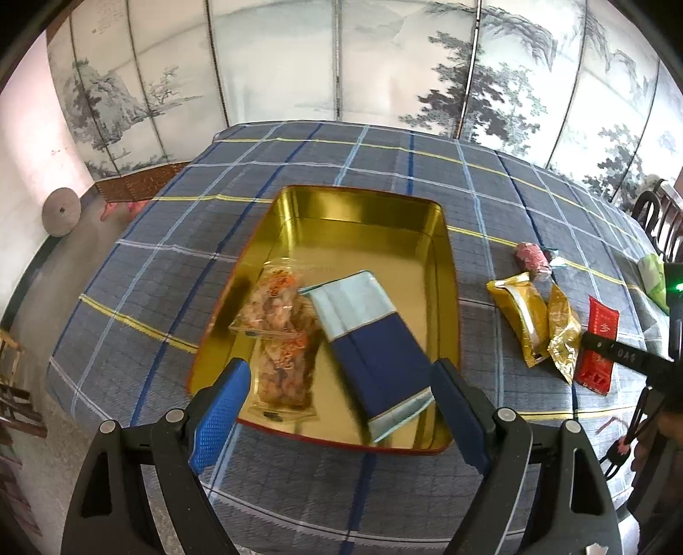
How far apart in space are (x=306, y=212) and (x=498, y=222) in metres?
0.264

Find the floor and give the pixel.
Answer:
(43,299)

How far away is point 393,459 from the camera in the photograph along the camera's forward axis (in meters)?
0.160

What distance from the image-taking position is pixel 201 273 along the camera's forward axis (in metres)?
0.262

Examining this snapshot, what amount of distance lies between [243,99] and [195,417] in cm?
119.6

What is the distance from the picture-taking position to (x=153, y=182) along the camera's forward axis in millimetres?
1247

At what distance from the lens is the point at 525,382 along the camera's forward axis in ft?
0.613

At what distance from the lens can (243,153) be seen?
43.6 centimetres

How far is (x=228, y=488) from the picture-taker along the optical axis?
5.51 inches

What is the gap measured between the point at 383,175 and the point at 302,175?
123 millimetres

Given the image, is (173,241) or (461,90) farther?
(461,90)

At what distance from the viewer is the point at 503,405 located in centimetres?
17.7

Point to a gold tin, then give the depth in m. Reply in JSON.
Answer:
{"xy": [367, 205], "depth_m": 0.274}

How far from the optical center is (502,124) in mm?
737

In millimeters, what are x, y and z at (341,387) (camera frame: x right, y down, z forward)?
(1, 76, 195)

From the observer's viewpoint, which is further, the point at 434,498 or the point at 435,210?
the point at 435,210

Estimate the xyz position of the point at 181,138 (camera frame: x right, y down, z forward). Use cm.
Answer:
(-81.6, -77.9, 99.9)

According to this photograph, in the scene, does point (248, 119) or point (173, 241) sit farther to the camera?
point (248, 119)

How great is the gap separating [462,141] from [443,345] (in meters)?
0.527
